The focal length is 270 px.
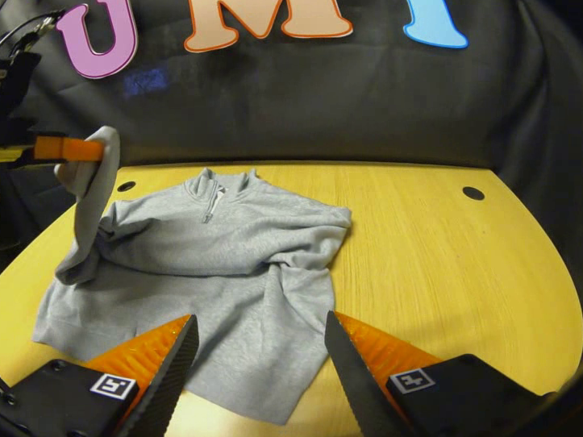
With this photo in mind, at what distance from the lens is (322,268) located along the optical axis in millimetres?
324

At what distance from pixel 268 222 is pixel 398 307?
0.732 ft

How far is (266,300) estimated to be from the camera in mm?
274

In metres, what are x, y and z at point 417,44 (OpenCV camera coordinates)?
(0.304, -0.435, 0.403)

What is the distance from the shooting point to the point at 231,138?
59.8 cm

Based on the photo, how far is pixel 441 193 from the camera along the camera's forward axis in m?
0.479

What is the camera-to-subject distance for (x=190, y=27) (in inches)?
15.22

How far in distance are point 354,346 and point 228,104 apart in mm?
593

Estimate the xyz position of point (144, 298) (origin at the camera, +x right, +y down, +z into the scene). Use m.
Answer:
(-0.189, 0.123, 0.286)

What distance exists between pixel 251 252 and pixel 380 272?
6.85 inches

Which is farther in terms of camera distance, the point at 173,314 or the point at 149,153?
the point at 149,153

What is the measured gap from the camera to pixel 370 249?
0.365 m

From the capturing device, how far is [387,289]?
303mm

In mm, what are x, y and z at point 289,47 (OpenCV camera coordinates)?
(8, -416, 442)

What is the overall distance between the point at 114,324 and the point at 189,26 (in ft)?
2.154

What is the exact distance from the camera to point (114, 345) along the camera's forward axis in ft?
0.705

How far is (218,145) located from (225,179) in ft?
0.431

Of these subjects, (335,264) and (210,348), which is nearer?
(210,348)

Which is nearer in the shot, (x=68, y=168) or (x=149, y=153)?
(x=68, y=168)

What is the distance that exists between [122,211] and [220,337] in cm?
39.8

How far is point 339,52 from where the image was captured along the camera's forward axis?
0.445m

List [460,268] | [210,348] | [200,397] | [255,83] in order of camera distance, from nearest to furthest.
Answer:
[200,397], [210,348], [460,268], [255,83]

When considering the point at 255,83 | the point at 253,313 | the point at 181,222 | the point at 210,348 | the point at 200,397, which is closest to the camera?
the point at 200,397
